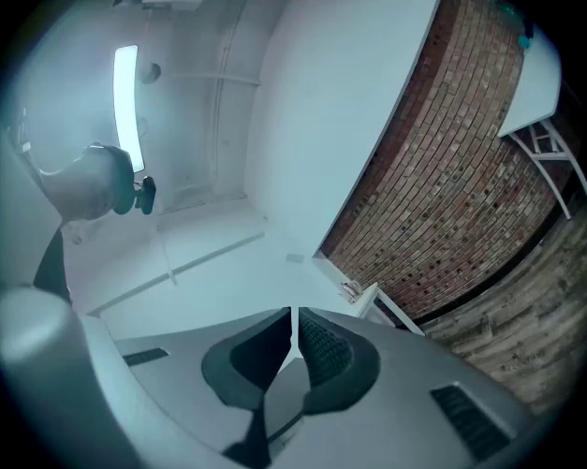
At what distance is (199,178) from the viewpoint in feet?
5.713

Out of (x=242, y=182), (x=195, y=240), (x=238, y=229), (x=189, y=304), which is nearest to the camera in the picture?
(x=189, y=304)

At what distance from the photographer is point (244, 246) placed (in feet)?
5.532

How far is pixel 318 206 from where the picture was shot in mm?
1317

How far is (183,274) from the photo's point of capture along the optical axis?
1210 mm

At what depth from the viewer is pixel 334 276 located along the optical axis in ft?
5.003

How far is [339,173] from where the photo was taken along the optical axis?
1055mm

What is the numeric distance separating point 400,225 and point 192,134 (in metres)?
2.394

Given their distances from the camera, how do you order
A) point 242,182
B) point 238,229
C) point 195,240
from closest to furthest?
1. point 195,240
2. point 238,229
3. point 242,182

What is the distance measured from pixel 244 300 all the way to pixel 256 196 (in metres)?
1.454

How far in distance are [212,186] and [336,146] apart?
6.114ft

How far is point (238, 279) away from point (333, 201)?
3.982 feet

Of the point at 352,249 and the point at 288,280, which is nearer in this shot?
the point at 352,249

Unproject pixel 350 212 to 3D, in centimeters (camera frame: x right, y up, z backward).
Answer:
(53.1, 20.1, -124.6)

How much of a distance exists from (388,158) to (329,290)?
142.3 centimetres

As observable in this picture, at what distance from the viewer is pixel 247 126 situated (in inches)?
61.54

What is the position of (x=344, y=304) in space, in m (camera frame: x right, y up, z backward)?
(0.557, -0.772, -1.400)

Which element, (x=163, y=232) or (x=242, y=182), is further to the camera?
(x=242, y=182)

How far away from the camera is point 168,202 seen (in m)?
1.614

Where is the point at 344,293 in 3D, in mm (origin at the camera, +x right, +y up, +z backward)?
(454, -529, -1164)

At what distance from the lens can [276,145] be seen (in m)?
1.402

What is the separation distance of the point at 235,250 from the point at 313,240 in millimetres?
927

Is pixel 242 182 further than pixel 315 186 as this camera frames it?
Yes
